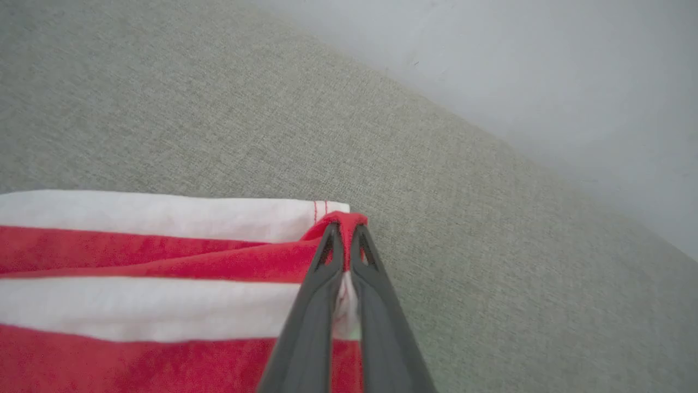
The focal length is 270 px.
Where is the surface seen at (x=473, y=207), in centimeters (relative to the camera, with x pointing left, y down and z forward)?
(-8.0, 0.8, 17.0)

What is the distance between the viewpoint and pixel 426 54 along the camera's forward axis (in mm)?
293

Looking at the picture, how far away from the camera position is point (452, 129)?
7.71 inches

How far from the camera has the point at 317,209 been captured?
134mm

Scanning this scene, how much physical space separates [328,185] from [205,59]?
0.359ft

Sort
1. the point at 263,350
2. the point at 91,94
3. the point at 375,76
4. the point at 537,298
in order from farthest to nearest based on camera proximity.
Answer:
the point at 375,76
the point at 537,298
the point at 91,94
the point at 263,350

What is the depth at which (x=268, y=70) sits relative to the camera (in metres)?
0.172

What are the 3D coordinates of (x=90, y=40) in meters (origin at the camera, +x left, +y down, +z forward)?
(0.147, -0.088, 0.146)

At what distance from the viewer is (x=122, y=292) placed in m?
0.095

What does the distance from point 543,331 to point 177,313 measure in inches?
7.24

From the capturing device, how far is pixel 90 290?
0.306 ft

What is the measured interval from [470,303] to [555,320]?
59 mm

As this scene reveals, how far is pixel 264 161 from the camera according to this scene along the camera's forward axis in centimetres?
14.3

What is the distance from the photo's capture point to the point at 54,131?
120mm

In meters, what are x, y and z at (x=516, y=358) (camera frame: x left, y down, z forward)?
(-0.089, 0.086, 0.137)

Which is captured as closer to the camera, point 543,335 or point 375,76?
point 543,335

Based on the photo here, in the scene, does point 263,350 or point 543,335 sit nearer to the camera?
point 263,350

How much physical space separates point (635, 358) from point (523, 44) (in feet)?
0.854

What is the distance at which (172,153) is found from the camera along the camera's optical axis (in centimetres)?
13.1

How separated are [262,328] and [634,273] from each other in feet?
0.859

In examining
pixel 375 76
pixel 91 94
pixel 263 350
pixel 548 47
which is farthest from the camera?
pixel 548 47

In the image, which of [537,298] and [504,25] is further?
[504,25]

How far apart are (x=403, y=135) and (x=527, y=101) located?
200 millimetres
